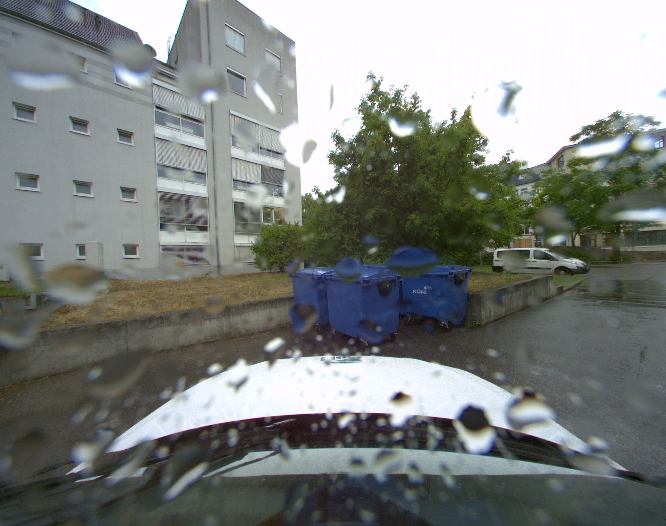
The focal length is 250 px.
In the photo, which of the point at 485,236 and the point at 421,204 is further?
the point at 485,236

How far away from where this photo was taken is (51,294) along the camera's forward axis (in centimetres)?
793

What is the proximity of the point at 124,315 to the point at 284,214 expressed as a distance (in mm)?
19923

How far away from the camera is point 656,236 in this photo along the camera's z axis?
42279mm

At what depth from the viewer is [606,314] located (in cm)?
605

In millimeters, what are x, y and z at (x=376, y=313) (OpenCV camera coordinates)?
(645, 863, 4159)

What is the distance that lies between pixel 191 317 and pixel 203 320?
22 cm

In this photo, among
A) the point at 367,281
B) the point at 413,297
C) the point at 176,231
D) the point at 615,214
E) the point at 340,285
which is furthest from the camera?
the point at 615,214

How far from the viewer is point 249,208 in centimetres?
1827

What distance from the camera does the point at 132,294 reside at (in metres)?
7.79

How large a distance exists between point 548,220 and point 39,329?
37.8 metres

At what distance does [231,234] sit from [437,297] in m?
15.7

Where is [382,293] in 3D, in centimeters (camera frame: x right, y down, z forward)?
(78, 55, 435)

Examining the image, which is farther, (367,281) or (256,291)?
(256,291)

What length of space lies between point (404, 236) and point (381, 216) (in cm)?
222

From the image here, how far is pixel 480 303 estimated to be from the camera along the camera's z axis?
521cm

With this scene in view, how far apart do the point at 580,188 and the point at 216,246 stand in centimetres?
4078

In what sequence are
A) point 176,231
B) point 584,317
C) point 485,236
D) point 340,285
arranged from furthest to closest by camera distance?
point 176,231, point 485,236, point 584,317, point 340,285

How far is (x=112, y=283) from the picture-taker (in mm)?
10592

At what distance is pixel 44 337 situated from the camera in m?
3.50

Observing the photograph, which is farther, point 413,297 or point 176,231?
point 176,231

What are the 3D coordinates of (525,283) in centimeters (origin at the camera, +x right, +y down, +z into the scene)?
(531, 61, 703)

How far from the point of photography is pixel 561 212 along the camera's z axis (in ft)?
92.1
